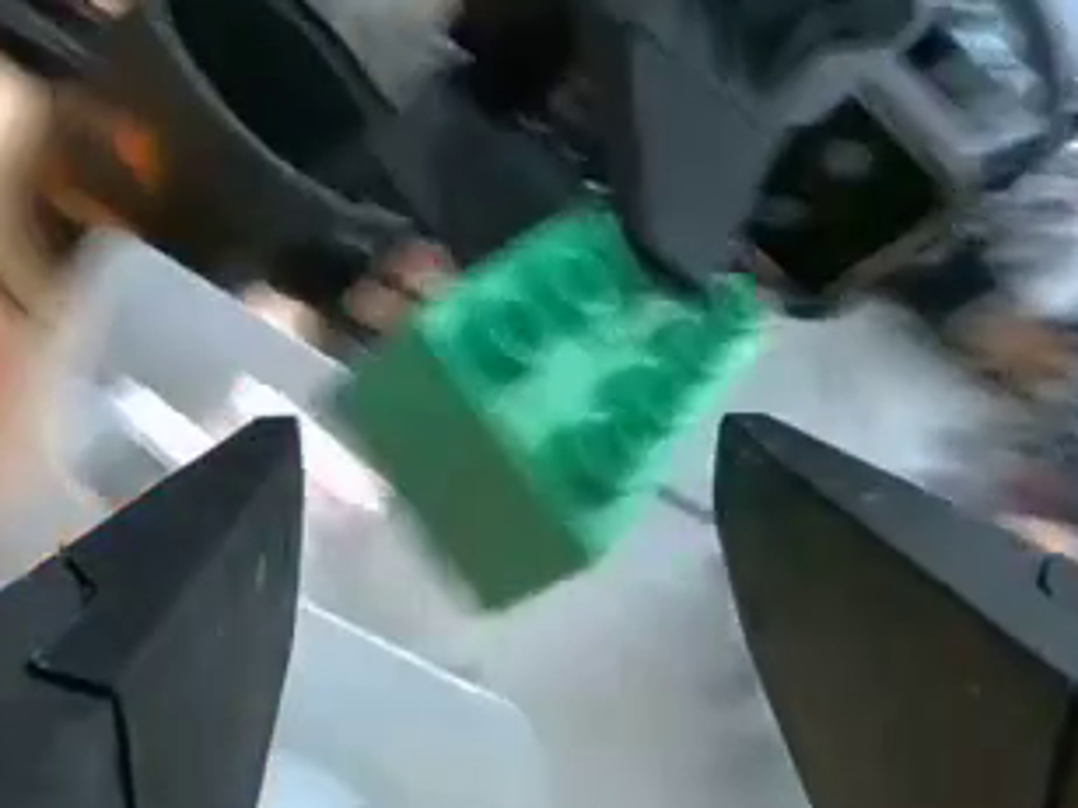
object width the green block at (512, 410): 3.1 cm
